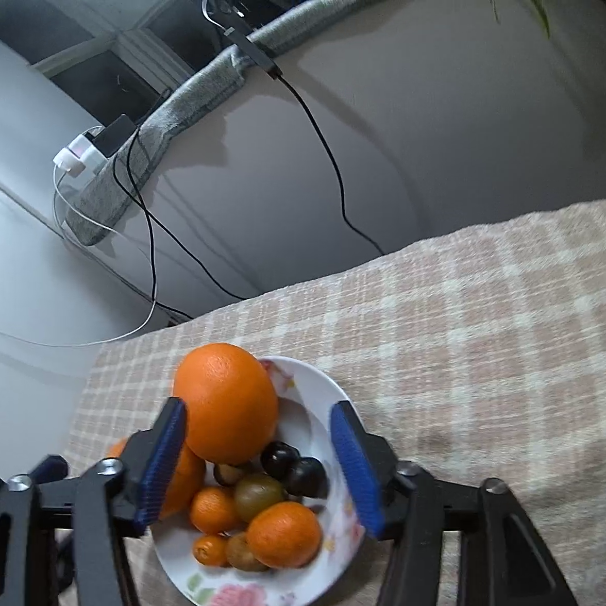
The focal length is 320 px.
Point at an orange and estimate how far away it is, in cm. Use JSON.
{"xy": [225, 389], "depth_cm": 17.0}
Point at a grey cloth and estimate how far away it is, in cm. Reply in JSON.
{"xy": [102, 201], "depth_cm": 42.9}
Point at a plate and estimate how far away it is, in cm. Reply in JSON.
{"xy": [234, 594], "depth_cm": 14.0}
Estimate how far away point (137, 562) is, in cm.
22.2
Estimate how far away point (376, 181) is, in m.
0.33
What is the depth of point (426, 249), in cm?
21.7
